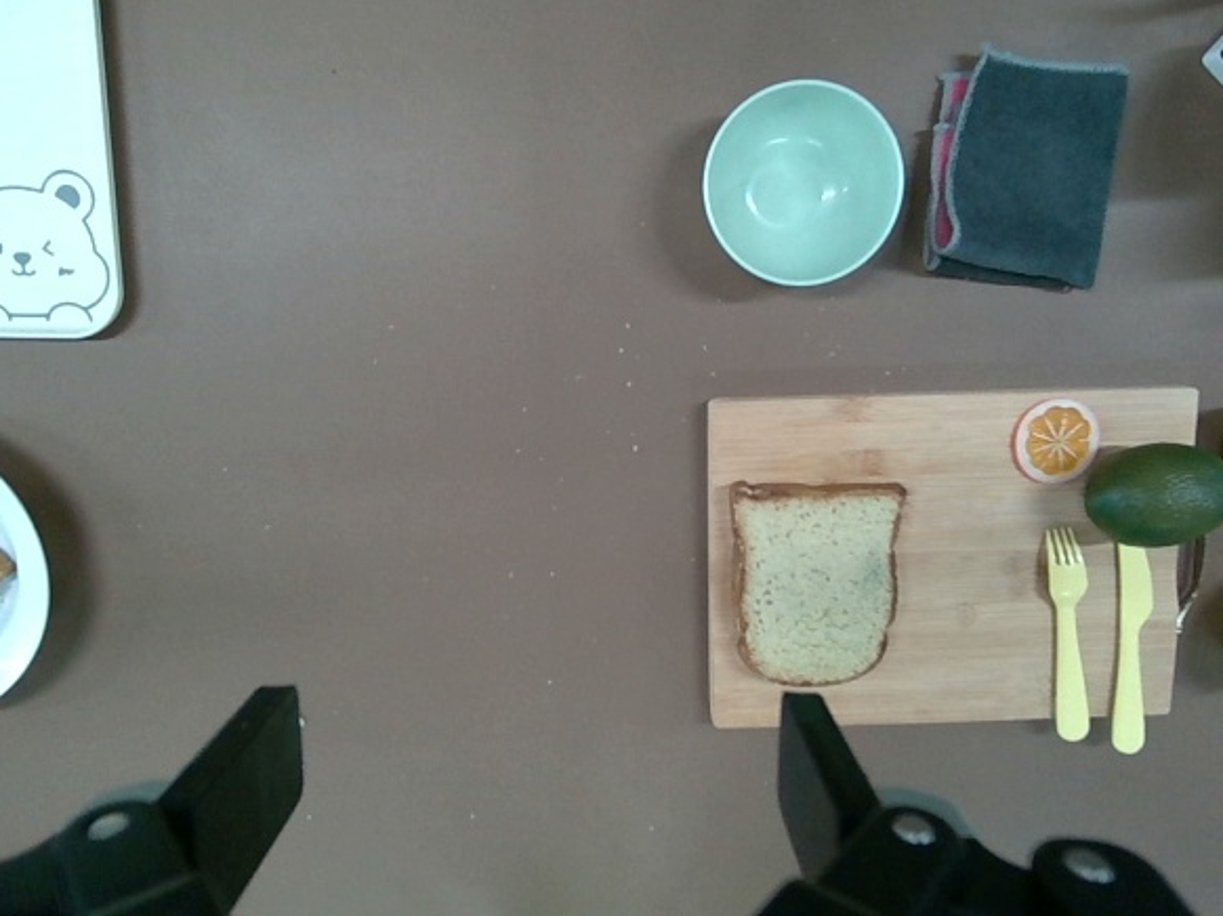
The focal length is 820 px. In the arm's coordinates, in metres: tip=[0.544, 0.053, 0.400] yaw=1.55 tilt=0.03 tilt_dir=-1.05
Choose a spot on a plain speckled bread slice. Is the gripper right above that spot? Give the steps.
Plain speckled bread slice: pixel (818, 580)
Going straight down, the gripper lands at: (596, 424)
Error right in the picture ≈ 0.150 m
Error up in the picture ≈ -0.107 m
Picture right, in the arm's axes = (cos(yaw), sin(yaw)) = (cos(1.55), sin(1.55)) = (0.021, 1.000)
Picture up, in the arm's axes = (-sin(yaw), cos(yaw)) = (-1.000, 0.021)
Move = error right × picture right + error up × picture up = 0.150 × (0.021, 1.000) + (-0.107) × (-1.000, 0.021) = (0.110, 0.148) m
New position = tip + move = (0.544, 0.053) + (0.110, 0.148) = (0.654, 0.201) m
Length of the move = √(0.110² + 0.148²) = 0.184 m
Lined up (within 0.02 m)? 0.184 ≥ 0.02, so no
